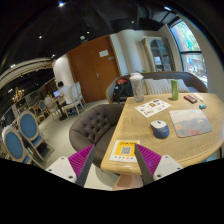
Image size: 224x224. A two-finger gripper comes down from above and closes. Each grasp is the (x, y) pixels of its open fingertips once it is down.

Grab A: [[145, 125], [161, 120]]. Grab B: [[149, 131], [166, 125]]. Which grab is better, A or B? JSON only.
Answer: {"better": "B", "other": "slips"}

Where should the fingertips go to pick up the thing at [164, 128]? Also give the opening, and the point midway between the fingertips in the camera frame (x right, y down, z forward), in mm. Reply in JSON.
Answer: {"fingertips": [[151, 132], [170, 130]], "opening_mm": 86, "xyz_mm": [206, 83, 321]}

